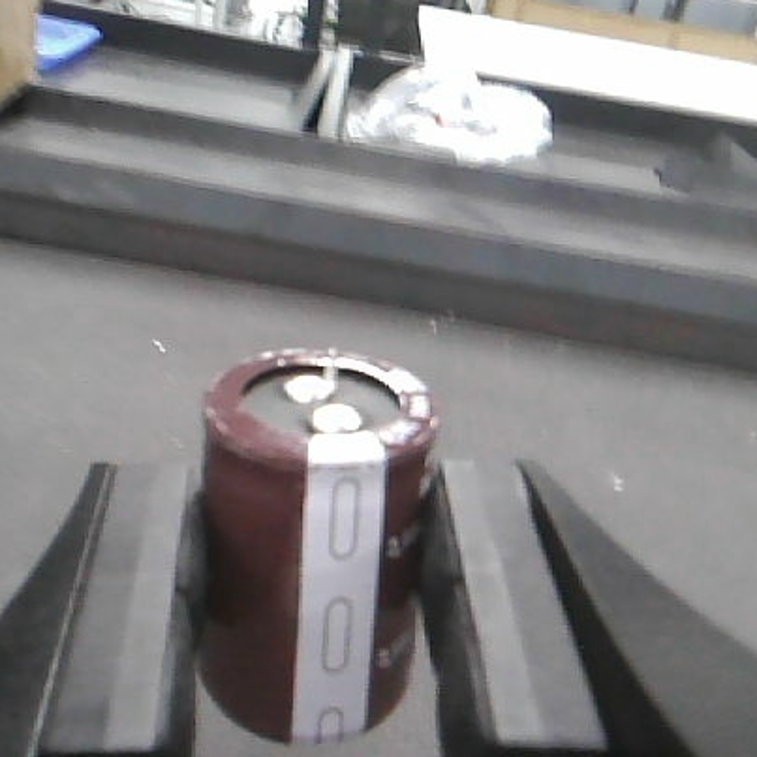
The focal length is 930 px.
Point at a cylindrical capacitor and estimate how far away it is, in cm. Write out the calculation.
Position in the image: (320, 438)
Endpoints: (209, 544), (415, 547)
Size in the image = √((415 - 209)² + (547 - 544)²) = 206 px
Actual size ≈ 2.7 cm
Depth = focal length × actual size / size in the image = 930 × 2.7 / 206 = 12.2 cm
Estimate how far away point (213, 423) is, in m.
0.124
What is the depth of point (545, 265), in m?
0.698
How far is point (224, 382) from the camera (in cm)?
15.8
